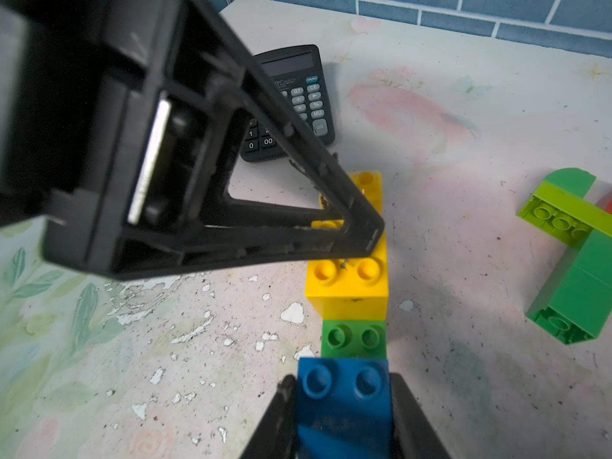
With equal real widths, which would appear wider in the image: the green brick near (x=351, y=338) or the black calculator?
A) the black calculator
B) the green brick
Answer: B
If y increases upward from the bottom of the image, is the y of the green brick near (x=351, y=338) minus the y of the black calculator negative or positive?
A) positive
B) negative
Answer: B
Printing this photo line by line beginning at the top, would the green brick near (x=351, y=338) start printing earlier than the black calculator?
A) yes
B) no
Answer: B
